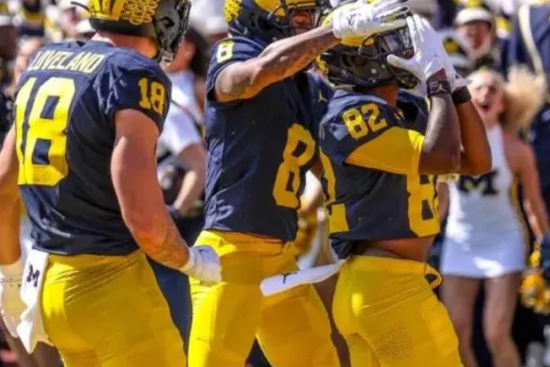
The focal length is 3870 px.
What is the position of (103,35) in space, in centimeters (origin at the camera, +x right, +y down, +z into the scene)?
(-49, -42, 1103)

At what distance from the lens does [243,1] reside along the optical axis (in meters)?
12.4

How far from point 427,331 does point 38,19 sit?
17.1 m

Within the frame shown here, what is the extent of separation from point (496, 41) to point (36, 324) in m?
13.5

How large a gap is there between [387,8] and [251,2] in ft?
4.86

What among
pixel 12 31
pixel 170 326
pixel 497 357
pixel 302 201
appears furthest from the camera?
pixel 12 31

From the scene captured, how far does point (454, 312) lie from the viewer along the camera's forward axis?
19501 millimetres

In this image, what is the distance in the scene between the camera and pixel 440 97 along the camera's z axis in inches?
447

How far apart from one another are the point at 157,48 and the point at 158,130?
62cm

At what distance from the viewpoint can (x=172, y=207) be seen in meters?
17.2

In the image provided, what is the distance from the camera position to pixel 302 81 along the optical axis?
41.1 ft

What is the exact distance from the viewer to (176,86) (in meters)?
18.1

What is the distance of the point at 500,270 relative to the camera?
1927 centimetres

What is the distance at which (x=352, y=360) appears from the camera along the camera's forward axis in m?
11.9

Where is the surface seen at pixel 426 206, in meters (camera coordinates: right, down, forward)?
(0.46, 0.07, 11.74)

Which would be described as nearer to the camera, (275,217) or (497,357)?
(275,217)

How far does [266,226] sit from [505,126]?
24.7 ft

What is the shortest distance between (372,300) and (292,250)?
3.66 feet

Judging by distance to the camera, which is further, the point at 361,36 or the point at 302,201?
the point at 302,201

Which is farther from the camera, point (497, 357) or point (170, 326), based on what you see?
point (497, 357)

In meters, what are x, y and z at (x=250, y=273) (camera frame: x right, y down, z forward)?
(-0.08, 0.28, 12.16)

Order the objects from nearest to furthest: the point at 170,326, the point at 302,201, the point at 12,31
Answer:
the point at 170,326 → the point at 302,201 → the point at 12,31

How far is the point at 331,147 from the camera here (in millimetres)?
11564
